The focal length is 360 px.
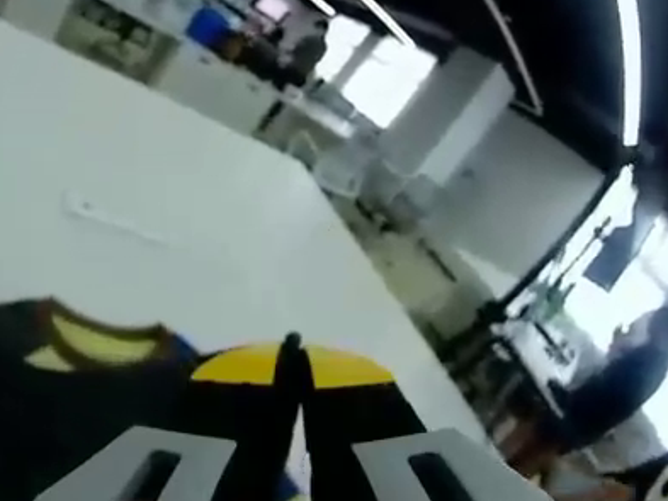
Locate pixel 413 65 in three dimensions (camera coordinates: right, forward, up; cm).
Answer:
(143.1, 540.7, 304.5)

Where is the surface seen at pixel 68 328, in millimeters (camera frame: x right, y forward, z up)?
(-236, 260, -83)

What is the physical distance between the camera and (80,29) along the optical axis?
8.760ft

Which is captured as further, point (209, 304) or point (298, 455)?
point (209, 304)

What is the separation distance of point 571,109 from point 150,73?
178.66 inches

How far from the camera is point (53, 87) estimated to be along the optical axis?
0.49 m

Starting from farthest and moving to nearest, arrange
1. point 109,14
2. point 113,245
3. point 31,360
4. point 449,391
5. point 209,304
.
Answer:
point 109,14 > point 449,391 > point 209,304 > point 113,245 > point 31,360

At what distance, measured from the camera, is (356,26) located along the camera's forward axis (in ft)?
18.88

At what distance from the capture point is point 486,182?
474.5 centimetres

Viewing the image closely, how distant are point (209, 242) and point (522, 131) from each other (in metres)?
5.17

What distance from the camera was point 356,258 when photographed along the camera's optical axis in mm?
909

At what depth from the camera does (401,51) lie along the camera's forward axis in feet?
17.88

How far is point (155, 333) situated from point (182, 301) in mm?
77

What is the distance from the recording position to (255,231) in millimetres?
665

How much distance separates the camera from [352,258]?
0.89 m

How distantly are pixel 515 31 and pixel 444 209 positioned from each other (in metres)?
2.76

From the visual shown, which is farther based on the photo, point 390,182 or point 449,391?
point 390,182
